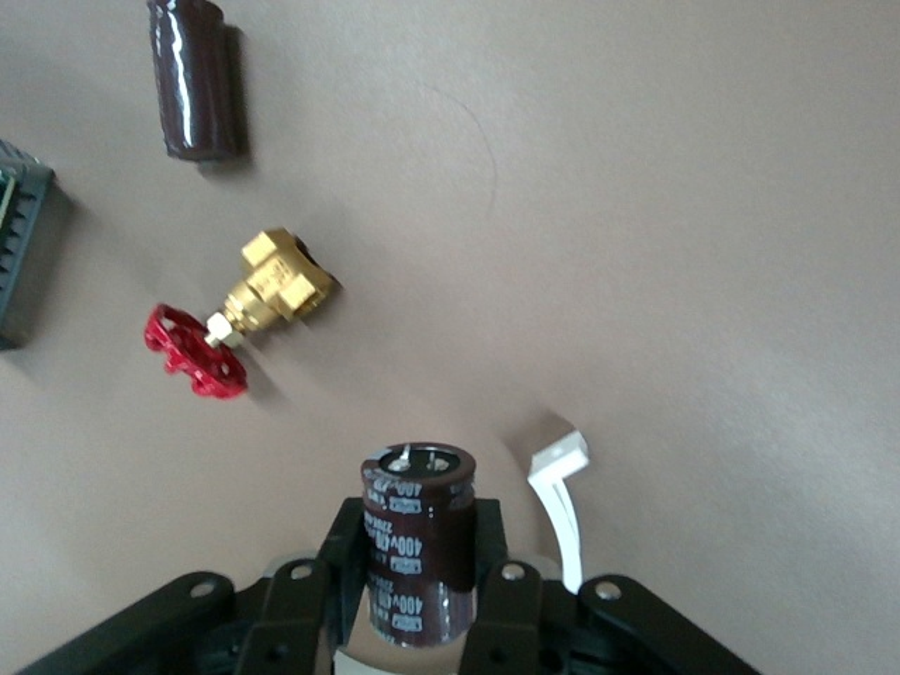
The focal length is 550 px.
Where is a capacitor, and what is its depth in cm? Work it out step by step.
Location: (418, 540)
Opposite edges: (418, 443), (418, 647)
Apparent size = 647 - 443 = 204 px
Real size ≈ 5.1 cm
Depth = focal length * real size / apparent size = 550 * 5.1 / 204 = 13.8 cm
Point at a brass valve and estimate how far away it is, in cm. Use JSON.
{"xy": [246, 308], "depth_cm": 23.4}
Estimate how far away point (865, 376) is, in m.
0.222
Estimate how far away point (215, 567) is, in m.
0.289
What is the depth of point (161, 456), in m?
0.284
